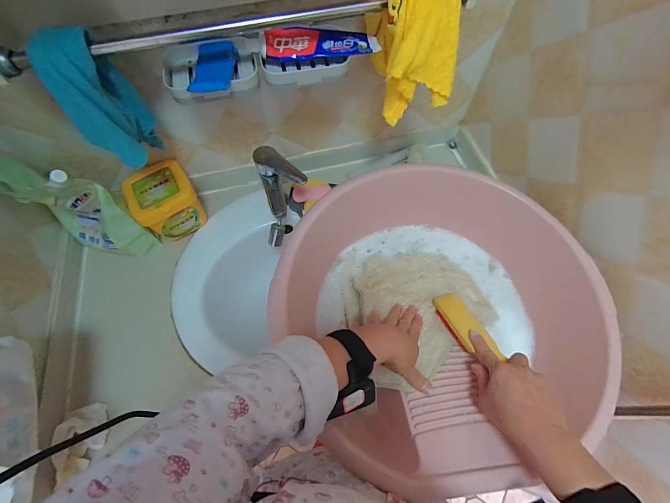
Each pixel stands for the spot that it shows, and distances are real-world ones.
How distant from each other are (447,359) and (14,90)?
0.718 m

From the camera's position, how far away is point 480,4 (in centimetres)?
53.4

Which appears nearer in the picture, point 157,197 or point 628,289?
point 628,289

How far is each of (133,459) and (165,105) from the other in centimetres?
54.3

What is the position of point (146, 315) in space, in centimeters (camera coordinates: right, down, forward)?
(-41.6, 14.1, 70.6)

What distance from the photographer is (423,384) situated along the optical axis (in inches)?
17.02

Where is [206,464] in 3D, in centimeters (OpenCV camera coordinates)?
(-8.7, 14.4, 21.6)

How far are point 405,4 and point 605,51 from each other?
27.2cm

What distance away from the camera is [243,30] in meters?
0.434

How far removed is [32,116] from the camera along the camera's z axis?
49.6 centimetres

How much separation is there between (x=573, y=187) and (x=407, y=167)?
0.262 meters

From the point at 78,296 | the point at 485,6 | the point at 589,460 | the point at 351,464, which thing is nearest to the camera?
the point at 589,460

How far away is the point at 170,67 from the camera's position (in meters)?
0.454

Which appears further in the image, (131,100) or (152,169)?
(152,169)

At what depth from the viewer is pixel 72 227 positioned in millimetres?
624

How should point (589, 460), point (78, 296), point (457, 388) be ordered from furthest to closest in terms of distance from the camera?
point (78, 296), point (457, 388), point (589, 460)

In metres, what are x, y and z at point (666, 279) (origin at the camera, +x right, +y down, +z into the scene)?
(0.424, 0.036, 0.409)

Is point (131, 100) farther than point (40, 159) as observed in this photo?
No

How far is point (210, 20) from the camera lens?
1.509 feet

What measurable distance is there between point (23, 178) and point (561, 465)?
0.810 meters

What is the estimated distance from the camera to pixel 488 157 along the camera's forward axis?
0.694 meters

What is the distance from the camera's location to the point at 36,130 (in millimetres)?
513

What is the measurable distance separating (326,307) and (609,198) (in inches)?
18.06
